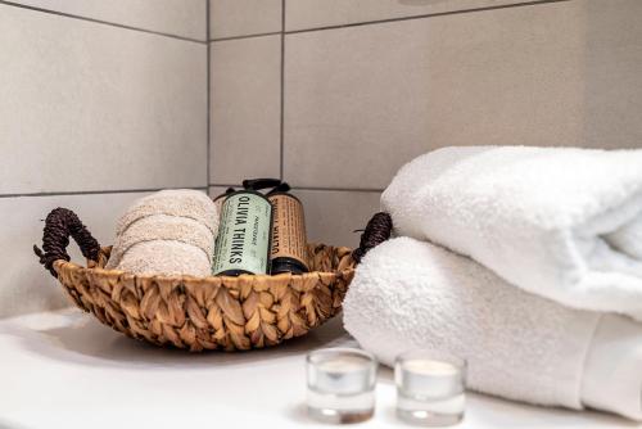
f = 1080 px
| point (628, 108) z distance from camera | 47.2 in |
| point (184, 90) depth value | 60.0 in |
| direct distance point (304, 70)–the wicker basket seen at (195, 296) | 19.3 in |
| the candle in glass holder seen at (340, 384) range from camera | 36.8 in |
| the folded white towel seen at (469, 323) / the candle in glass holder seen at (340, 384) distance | 5.5 in |
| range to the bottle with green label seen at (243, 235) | 47.2 in |
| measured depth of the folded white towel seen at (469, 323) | 38.9 in |
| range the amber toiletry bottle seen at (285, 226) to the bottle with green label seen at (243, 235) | 3.6 in |
